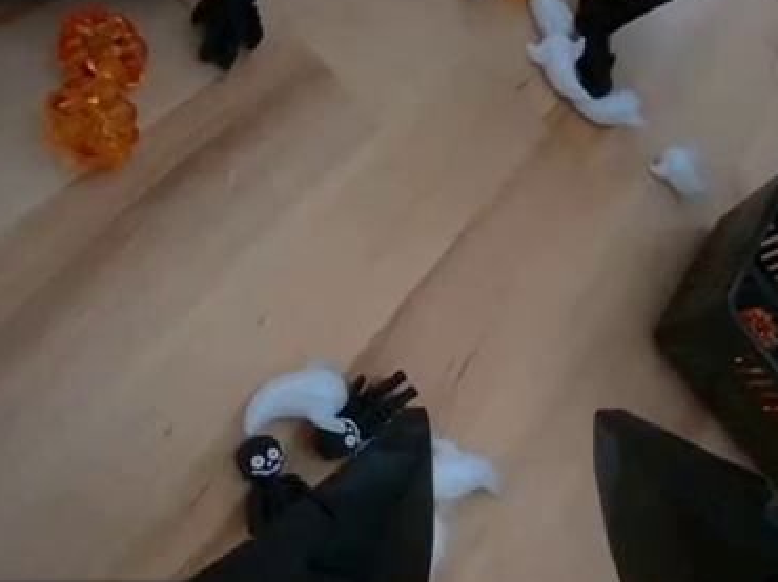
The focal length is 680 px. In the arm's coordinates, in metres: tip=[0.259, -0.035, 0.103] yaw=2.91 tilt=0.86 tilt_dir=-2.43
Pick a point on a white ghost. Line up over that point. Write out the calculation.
White ghost: pixel (301, 391)
Going straight down, the gripper lands at: (285, 484)
Offset right in the image: about -0.001 m
Offset up in the image: about 0.025 m
Image right, in the arm's axes = (cos(yaw), sin(yaw)) = (cos(2.91), sin(2.91)) = (-0.973, 0.230)
Image up, in the arm's axes = (-sin(yaw), cos(yaw)) = (-0.230, -0.973)
Move = offset right * image right + offset up * image up = -0.001 * (-0.973, 0.230) + 0.025 * (-0.230, -0.973) = (-0.005, -0.025) m
New position = tip + move = (0.259, -0.035) + (-0.005, -0.025) = (0.254, -0.060) m
Distance to move = sqrt((-0.005)^2 + (-0.025)^2) = 0.025 m
Lined up to begin with (within 0.02 m)? 0.025 >= 0.02, so no
